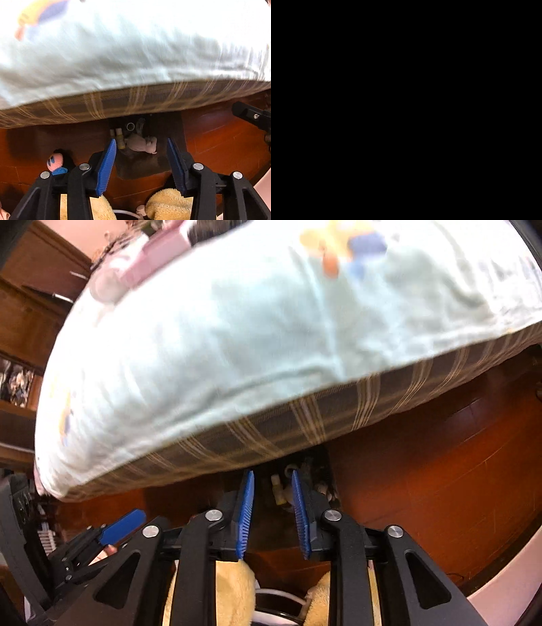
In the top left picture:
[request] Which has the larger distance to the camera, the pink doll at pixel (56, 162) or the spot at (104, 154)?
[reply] The pink doll at pixel (56, 162).
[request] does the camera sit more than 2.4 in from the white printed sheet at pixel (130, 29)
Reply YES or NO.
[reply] YES.
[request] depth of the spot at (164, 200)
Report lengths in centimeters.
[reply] 39.3 cm.
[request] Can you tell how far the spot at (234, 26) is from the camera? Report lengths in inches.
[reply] 3.8 in.
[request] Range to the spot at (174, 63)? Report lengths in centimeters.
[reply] 10.2 cm.
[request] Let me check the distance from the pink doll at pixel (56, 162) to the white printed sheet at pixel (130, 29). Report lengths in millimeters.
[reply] 496 mm.
